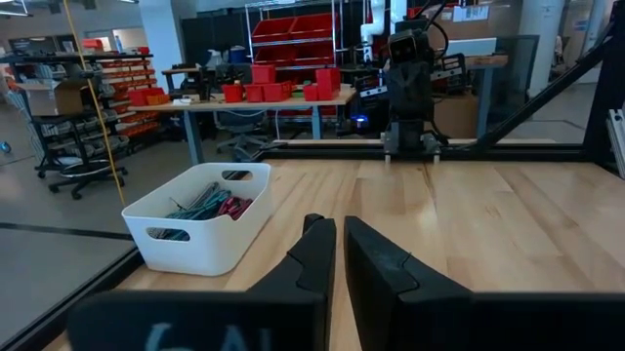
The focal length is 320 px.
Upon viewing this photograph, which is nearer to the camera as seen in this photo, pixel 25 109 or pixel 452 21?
pixel 452 21

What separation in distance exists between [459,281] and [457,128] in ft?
6.835

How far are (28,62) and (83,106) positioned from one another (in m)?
0.794

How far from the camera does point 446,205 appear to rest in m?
0.526

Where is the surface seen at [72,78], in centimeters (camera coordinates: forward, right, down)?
(291.2, -225.5, -93.7)

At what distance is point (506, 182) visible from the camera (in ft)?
1.949

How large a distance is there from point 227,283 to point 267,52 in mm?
3676

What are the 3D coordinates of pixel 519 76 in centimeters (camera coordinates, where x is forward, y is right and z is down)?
(244.9, 159.7, -80.2)

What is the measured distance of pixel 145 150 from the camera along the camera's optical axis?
14.033 ft

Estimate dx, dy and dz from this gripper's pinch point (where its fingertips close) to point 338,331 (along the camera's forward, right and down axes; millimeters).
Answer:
(193, 12, 127)

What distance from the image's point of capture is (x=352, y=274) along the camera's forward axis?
3.67 inches

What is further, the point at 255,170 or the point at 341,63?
the point at 341,63

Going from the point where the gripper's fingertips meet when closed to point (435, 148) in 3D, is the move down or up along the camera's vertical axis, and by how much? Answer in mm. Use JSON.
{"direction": "up", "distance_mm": 90}

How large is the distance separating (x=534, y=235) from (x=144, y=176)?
3.551m

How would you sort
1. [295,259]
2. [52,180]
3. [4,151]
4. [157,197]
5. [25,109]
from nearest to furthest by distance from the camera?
[295,259] → [157,197] → [25,109] → [52,180] → [4,151]

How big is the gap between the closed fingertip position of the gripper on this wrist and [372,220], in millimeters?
398

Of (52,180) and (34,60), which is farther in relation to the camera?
(52,180)

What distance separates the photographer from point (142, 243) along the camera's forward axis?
38.9cm

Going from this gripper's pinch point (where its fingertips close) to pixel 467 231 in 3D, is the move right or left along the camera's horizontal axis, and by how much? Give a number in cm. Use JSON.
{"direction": "right", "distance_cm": 20.7}

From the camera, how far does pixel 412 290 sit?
60 millimetres

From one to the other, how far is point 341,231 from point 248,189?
0.580ft

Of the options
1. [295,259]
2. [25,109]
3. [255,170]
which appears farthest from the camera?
[25,109]

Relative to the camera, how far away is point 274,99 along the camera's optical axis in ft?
7.405

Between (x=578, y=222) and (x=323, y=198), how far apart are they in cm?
38.7

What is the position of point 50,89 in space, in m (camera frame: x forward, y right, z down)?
(2.752, -2.329, -0.791)

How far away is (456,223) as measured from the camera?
1.544 feet

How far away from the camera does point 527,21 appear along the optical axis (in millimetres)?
3662
